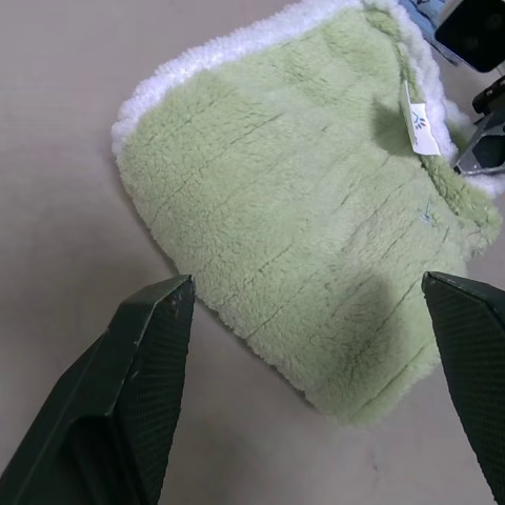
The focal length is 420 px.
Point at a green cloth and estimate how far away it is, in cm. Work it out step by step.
Location: (274, 174)
Edges: (236, 61), (411, 384)
Span in the image = √((411 − 236)² + (384 − 61)²) = 367 px
True span ≈ 12.1 cm
Depth = focal length × true span / span in the image = 420 × 12.1 / 367 = 13.8 cm
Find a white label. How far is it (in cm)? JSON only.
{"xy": [419, 125], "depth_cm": 16.2}
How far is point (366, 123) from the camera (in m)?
0.162
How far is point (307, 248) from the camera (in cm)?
12.5
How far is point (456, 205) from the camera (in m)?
0.163
